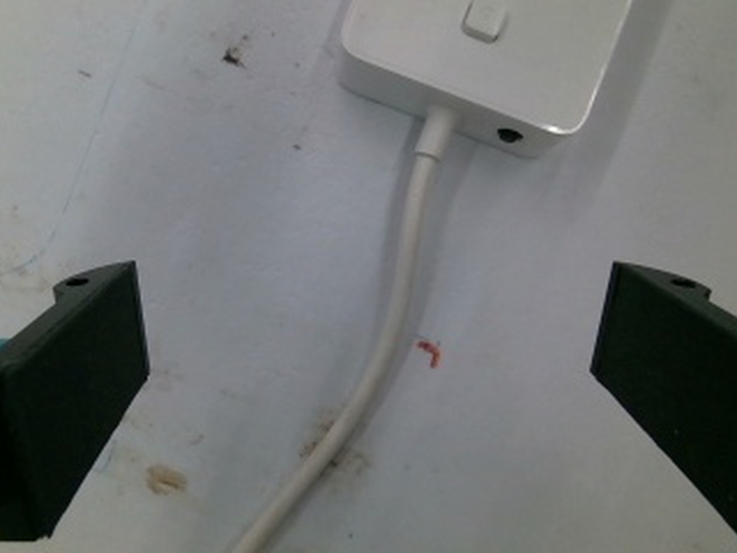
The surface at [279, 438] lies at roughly 7.3 inches from the camera.
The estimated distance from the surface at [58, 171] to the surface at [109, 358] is 5.4 inches.
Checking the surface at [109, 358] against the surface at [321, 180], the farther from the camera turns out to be the surface at [321, 180].
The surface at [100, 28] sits 7.3 inches from the camera.
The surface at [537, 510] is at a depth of 7.6 inches.
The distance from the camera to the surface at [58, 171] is 7.2 inches.
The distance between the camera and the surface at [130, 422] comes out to 7.1 inches.
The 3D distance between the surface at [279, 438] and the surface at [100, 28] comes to 6.8 inches.
